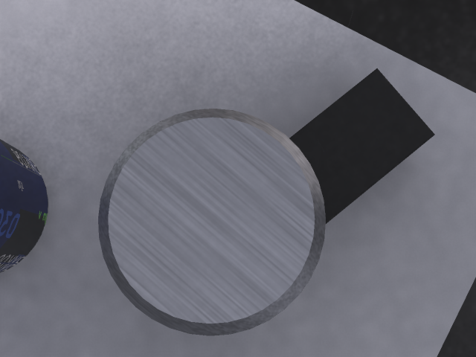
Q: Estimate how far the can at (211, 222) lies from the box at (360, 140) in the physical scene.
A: About 10.2 cm
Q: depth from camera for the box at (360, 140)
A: About 29.0 cm
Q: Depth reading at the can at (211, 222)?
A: About 21.5 cm
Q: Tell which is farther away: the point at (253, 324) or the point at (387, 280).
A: The point at (387, 280)
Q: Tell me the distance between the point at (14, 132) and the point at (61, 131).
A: About 2.3 cm
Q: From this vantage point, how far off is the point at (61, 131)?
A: About 33.2 cm
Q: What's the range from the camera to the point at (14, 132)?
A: About 33.2 cm
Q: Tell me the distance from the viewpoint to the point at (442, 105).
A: About 33.3 cm
